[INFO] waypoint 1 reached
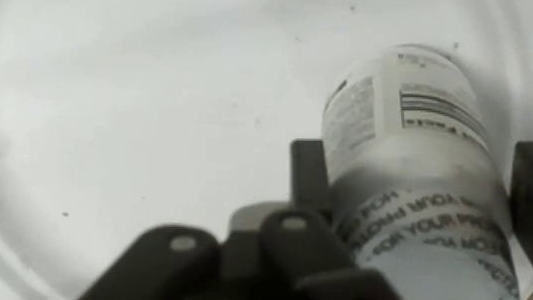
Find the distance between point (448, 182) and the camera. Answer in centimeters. About 15.2 centimetres.
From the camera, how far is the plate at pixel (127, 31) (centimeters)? About 23.2 centimetres.
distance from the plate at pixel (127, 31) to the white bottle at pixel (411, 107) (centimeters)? About 10.1 centimetres.
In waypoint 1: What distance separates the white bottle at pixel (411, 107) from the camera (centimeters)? About 17.4 centimetres.
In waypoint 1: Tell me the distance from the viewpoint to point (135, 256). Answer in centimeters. About 11.7 centimetres.
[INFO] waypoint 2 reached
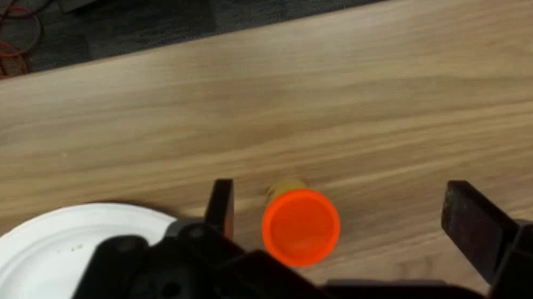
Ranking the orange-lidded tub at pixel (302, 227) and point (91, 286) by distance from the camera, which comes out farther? The orange-lidded tub at pixel (302, 227).
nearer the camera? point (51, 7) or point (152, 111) Point (152, 111).
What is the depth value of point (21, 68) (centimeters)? About 130.0 centimetres.
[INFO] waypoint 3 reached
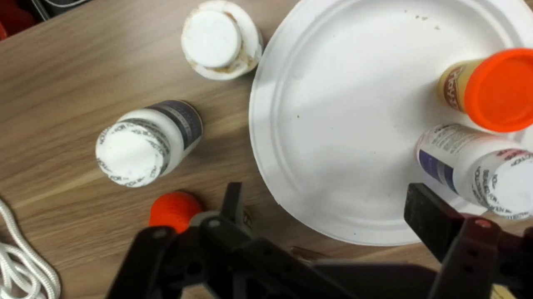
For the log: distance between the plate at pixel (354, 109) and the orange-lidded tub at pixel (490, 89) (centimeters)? About 8.8 centimetres.
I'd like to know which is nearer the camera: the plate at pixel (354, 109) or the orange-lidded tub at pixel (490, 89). The orange-lidded tub.
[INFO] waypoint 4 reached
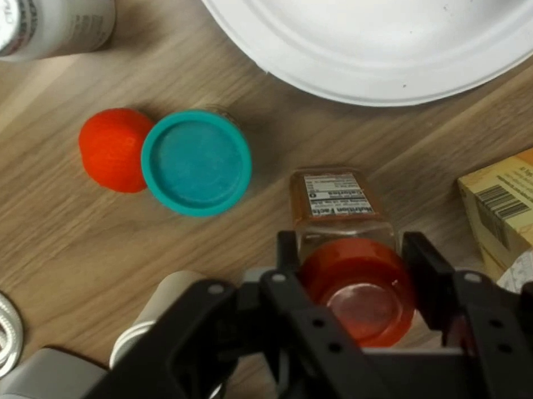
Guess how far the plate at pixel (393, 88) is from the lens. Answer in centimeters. About 20.8 centimetres.
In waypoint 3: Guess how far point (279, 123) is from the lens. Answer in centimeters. About 23.9 centimetres.
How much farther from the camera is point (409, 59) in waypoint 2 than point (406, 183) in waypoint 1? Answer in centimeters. 14.3 centimetres.
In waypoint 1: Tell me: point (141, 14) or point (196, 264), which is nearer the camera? Point (196, 264).
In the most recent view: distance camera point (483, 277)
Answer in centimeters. About 12.5 centimetres.
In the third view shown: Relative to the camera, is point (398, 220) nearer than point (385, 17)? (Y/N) N.
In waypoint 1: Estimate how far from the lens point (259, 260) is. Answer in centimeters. About 12.4 centimetres.
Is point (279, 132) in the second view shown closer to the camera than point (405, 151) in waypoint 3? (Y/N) N.
